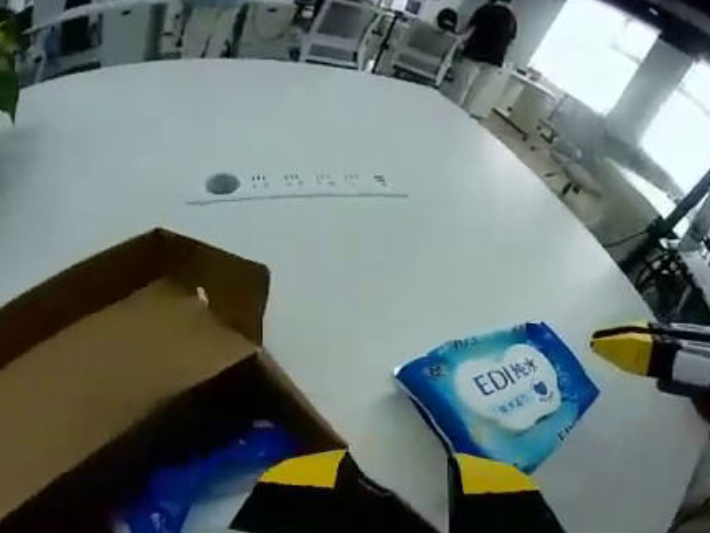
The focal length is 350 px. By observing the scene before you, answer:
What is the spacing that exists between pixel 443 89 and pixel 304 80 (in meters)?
2.74

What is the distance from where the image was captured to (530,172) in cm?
72.8

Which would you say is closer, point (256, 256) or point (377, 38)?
point (256, 256)

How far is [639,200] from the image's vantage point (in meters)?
1.38

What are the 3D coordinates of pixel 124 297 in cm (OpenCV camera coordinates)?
(-18.1, 2.0, 22.7)

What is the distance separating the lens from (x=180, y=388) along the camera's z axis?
0.14 meters

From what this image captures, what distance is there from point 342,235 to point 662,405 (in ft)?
1.69

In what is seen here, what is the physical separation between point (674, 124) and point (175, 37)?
15.744 feet

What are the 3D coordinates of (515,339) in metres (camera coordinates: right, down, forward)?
(0.146, 0.065, 0.287)

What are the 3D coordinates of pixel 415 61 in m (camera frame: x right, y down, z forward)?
(0.446, -1.732, 2.529)

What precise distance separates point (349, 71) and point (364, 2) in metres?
1.53

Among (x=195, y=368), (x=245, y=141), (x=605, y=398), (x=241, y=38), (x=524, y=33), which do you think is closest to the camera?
(x=195, y=368)

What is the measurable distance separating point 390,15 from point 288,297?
3376 mm

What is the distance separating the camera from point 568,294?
42.7 cm

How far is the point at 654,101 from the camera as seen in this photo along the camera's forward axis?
96.91 inches

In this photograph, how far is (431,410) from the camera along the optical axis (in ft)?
0.72

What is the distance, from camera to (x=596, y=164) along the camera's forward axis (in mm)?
2060

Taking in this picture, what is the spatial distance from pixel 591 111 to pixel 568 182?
1630 millimetres

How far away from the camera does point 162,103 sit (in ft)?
1.59

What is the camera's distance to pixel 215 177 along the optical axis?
38.2 cm

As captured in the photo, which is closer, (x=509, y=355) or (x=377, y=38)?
(x=509, y=355)

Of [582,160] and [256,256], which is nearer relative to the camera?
[256,256]

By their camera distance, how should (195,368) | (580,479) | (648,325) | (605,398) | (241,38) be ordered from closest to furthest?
(195,368) → (648,325) → (580,479) → (605,398) → (241,38)
